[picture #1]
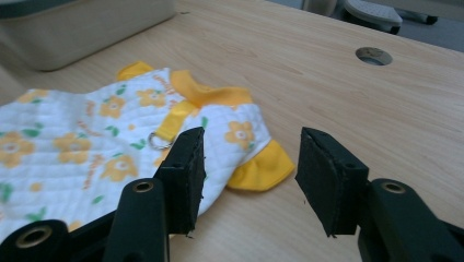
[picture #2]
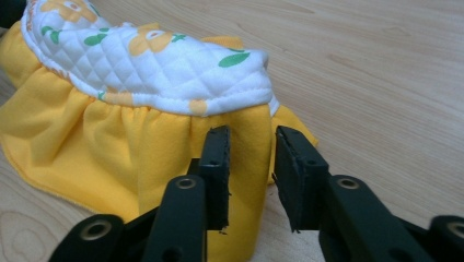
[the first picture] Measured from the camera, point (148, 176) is 195 millimetres away.
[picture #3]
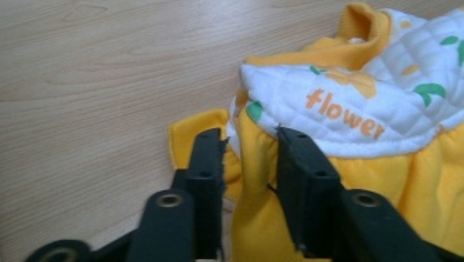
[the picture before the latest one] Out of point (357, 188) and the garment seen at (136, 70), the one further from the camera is the garment seen at (136, 70).
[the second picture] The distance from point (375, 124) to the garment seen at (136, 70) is 147 millimetres.
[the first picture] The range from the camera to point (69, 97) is 237 millimetres.
